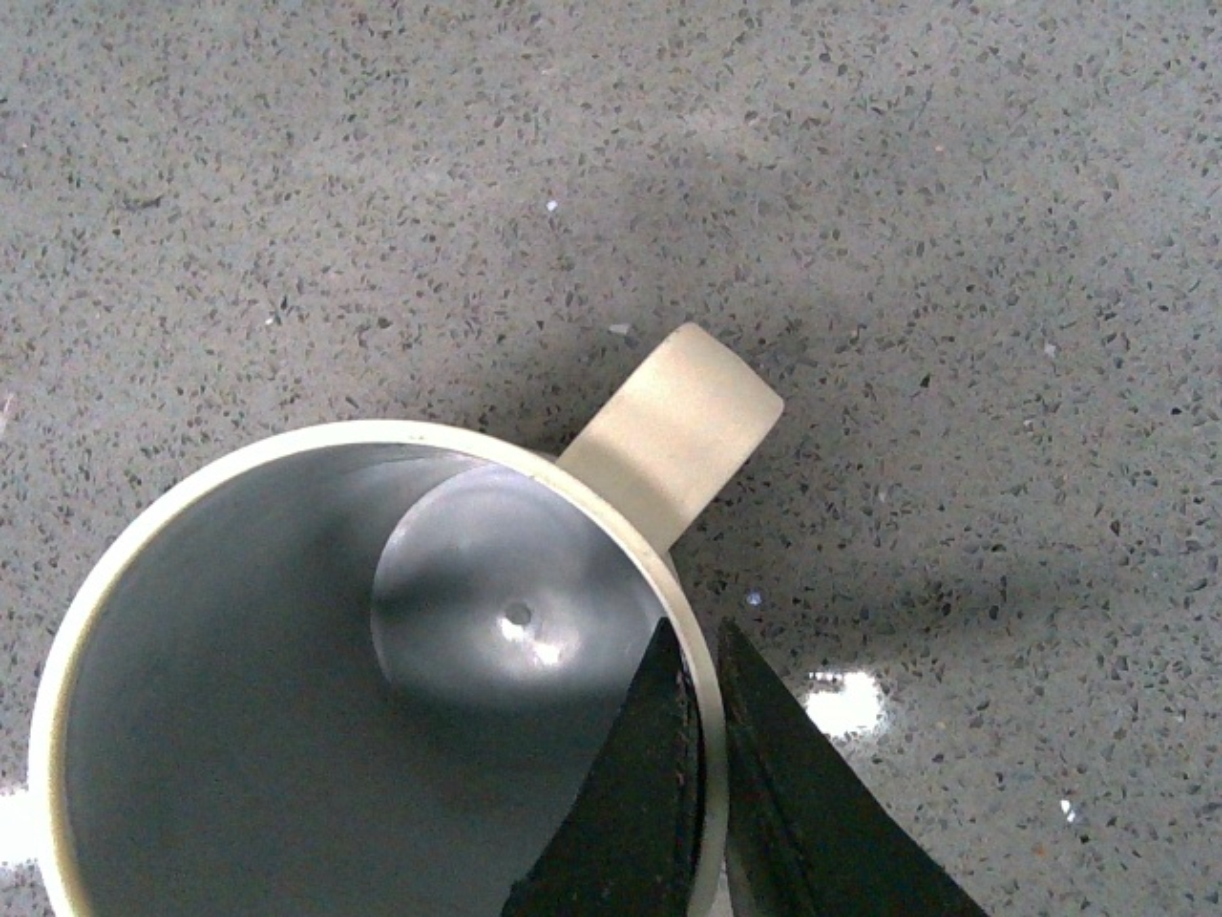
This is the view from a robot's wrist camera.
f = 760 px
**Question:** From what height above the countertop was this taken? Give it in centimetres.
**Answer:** It's 18 cm up.

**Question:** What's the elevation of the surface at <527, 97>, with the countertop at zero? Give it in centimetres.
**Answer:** Its height is 0 cm.

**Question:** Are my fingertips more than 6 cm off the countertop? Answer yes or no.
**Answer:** yes

